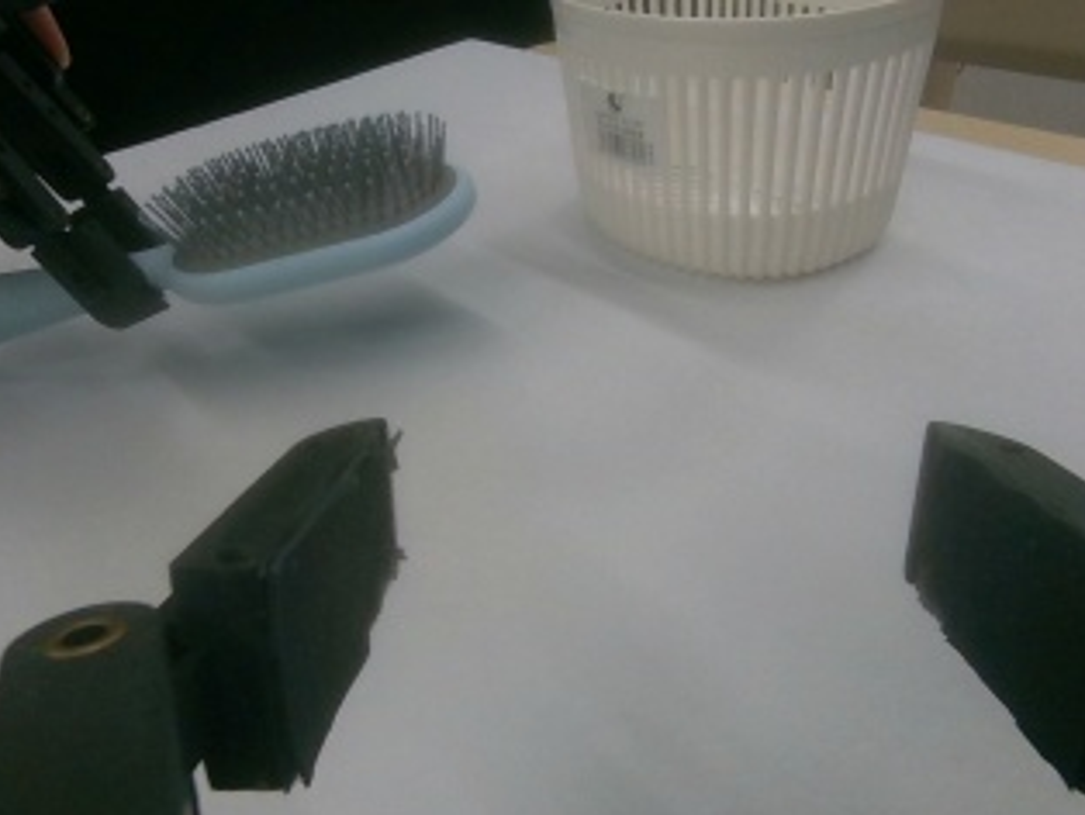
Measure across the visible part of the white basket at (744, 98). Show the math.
Real size ≈ 13.3 cm
Edge pixels: (575, 139), (907, 139)
Size in the image = 907 - 575 = 332 px
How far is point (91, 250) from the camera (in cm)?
25.6
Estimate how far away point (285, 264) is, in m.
0.261
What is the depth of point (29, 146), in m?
0.264
